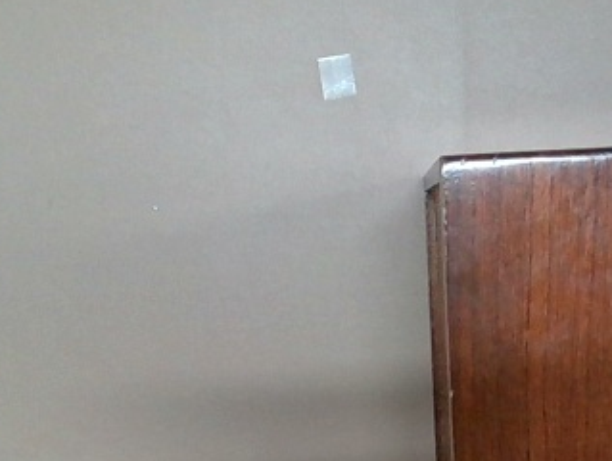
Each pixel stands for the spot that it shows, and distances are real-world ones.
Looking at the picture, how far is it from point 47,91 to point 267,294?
22.0 cm

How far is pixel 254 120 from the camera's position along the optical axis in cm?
56.6

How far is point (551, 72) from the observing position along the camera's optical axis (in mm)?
542

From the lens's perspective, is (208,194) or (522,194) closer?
(522,194)

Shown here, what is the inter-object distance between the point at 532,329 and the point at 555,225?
0.05m

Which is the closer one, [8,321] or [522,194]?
[522,194]

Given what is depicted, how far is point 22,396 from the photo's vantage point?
59.1cm

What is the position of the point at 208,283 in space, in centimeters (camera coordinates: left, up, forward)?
(7.3, -4.1, 57.3)

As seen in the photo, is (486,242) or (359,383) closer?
(486,242)

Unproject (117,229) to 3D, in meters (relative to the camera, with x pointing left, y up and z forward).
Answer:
(0.140, -0.001, 0.579)

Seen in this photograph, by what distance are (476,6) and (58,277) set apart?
0.37 m

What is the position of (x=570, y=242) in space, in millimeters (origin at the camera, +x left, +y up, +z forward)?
(-124, -6, 340)

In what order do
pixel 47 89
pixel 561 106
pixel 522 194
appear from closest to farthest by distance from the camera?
pixel 522 194, pixel 561 106, pixel 47 89

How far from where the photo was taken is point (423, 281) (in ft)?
1.82

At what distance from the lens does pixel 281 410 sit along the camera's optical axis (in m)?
0.57

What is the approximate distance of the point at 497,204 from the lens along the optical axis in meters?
0.34

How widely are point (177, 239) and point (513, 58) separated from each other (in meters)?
0.28

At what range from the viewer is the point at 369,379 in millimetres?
561

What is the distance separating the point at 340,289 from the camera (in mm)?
562

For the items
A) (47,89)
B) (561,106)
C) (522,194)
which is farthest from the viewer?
(47,89)

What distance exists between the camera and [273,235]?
22.30 inches

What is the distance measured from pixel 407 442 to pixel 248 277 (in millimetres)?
176

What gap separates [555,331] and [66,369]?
1.295 feet
